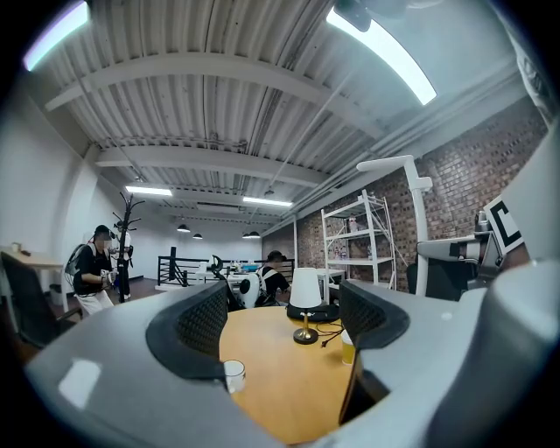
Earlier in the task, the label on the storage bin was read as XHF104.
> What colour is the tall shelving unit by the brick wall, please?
The shelving unit is white.
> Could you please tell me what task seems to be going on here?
Handling items on a table
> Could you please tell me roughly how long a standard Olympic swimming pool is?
A standard Olympic swimming pool is 50 metres long.
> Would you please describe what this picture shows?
A wide-angle view from a gripper shows a round wooden table with a small lamp and cups, in a large room with a brick wall, white shelves, and people in the background.
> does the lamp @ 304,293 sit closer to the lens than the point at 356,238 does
yes
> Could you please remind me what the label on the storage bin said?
The label on the storage bin said XHF104.
